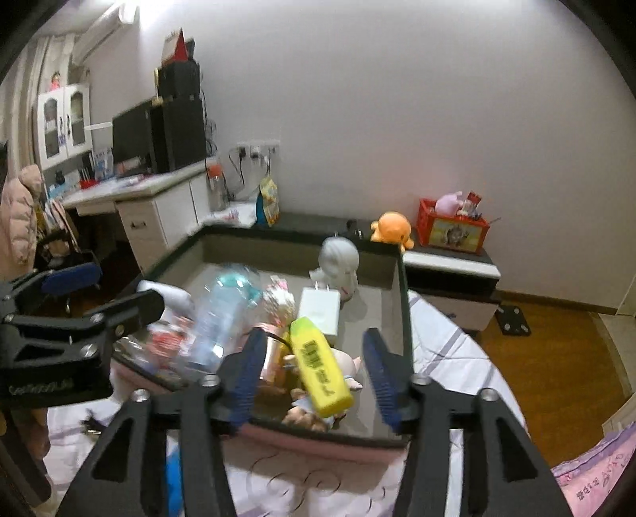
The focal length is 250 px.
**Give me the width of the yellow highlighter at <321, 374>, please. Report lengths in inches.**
~1.0 inches

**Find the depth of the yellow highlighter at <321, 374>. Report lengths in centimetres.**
~14.2 centimetres

